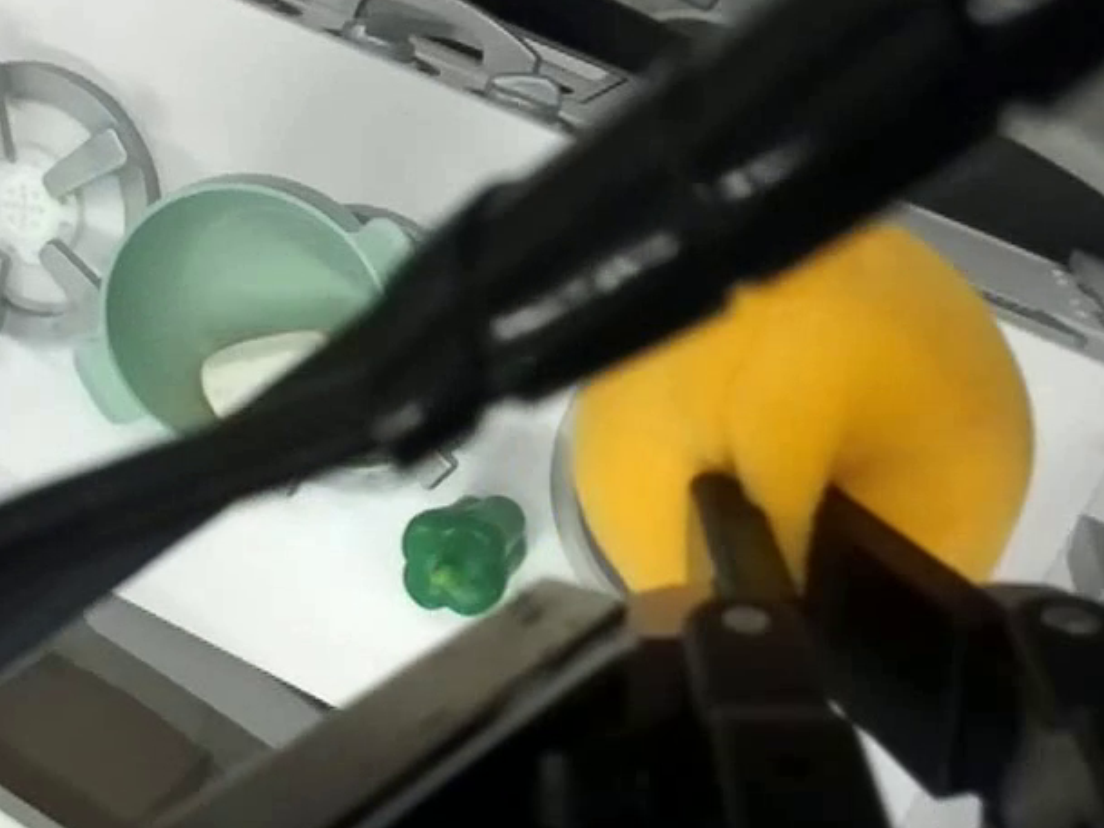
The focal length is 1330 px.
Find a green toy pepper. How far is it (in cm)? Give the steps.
Location: (461, 540)
Endpoints: (403, 556), (522, 556)
Span in pixels = 522 - 403 = 119 px
True span ~ 5.0 cm
Distance from the camera = focal length * true span / span in pixels = 1330 * 5.0 / 119 = 55.9 cm
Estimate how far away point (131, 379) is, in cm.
53.9
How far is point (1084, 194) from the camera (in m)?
0.90
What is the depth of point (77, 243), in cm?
61.0
